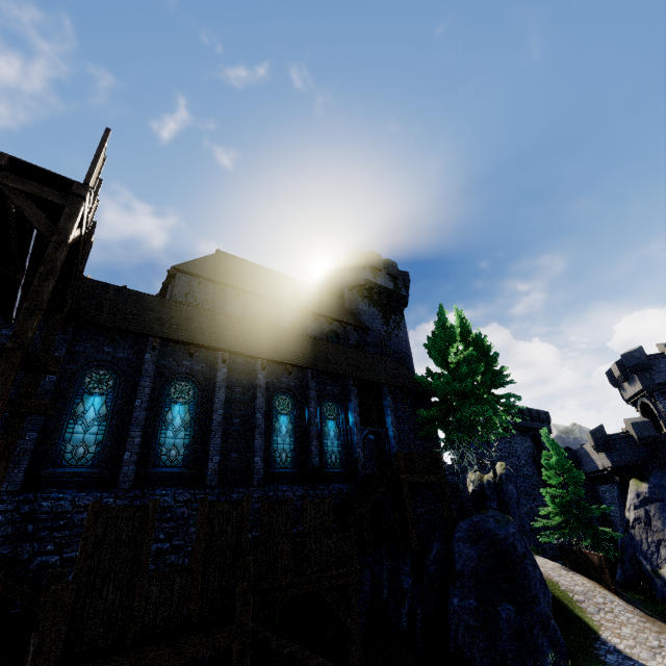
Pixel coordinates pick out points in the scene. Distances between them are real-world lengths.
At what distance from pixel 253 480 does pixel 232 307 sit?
10832 mm

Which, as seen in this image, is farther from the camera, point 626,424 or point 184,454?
point 626,424

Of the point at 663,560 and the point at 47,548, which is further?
the point at 663,560

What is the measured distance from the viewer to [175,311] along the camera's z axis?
54.7 ft

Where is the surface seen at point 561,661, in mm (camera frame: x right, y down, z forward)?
(10037, 14427, 14633)

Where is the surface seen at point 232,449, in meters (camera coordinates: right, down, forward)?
(-4.43, 5.12, 14.69)

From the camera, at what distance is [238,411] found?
1556cm

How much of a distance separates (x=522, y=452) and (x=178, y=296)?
146 ft

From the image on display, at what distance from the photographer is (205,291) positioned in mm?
20562

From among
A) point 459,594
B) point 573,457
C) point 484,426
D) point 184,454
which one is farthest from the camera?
point 573,457

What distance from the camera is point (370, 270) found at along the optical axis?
3159cm

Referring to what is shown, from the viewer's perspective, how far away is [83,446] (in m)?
11.7

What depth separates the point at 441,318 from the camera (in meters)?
23.6

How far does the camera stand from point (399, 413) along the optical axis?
2212 centimetres

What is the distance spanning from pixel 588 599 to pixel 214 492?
2284 centimetres

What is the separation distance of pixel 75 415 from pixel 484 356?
25518 millimetres

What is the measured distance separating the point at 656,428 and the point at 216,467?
38011 mm

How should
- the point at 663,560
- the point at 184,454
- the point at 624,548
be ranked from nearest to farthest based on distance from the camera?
1. the point at 184,454
2. the point at 663,560
3. the point at 624,548

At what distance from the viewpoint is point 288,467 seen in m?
16.0

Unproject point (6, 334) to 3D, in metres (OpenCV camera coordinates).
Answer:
(-11.42, 0.05, 11.66)

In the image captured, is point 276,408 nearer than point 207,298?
Yes

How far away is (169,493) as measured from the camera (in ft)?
40.1

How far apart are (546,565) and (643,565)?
6.19m
